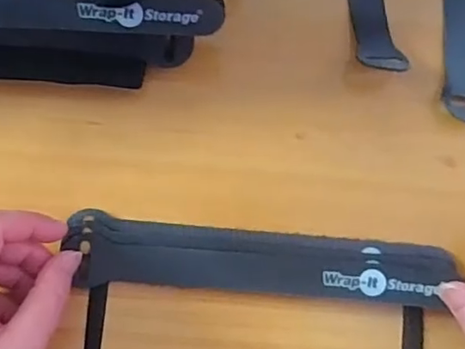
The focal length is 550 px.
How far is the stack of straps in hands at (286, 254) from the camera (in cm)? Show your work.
Endpoints: (61, 248), (459, 271)
Actual size ≈ 20.5 cm
Apparent size = √((459 - 61)² + (271 - 248)²) = 399 px
Distance from the camera = focal length × actual size / apparent size = 550 × 20.5 / 399 = 28.3 cm
